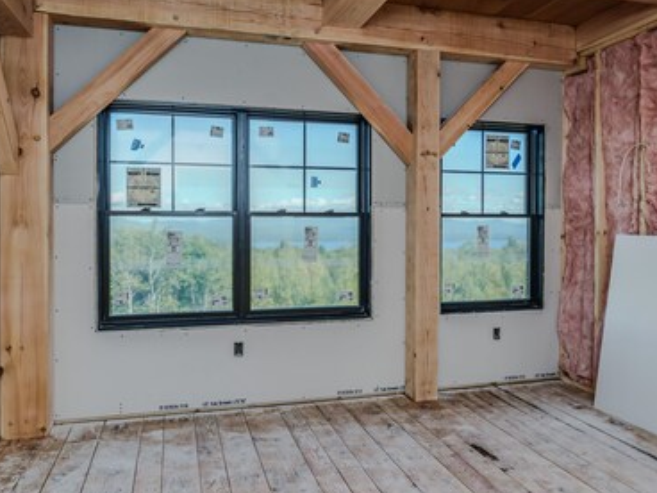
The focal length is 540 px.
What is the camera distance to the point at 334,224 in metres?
4.01

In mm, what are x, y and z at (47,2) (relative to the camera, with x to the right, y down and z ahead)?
(-1658, -1439, 3129)

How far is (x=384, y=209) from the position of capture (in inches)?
159

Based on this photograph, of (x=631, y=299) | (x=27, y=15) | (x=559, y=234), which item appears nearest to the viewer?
(x=27, y=15)

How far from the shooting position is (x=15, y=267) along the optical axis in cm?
317

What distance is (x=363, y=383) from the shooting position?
13.3ft

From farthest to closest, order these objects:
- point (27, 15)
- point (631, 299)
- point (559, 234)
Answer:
point (559, 234) → point (631, 299) → point (27, 15)

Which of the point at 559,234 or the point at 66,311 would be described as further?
the point at 559,234

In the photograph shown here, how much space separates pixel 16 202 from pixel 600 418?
3955 millimetres

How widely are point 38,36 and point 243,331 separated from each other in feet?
7.37

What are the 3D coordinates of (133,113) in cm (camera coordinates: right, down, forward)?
(-130, -89, 357)

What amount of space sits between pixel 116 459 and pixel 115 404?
62 cm

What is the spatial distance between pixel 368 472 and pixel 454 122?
8.22 ft

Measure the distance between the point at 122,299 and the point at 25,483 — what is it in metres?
1.21

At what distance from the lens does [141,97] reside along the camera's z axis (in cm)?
352

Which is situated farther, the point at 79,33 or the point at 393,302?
the point at 393,302

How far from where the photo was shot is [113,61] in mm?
3402

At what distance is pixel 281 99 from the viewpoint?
149 inches

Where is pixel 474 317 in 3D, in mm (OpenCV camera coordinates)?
(1144, 550, 4321)

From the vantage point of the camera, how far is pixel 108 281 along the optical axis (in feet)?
11.6

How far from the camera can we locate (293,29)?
3.55 m

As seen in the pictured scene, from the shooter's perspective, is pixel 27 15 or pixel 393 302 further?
pixel 393 302

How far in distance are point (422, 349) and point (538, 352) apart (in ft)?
3.78
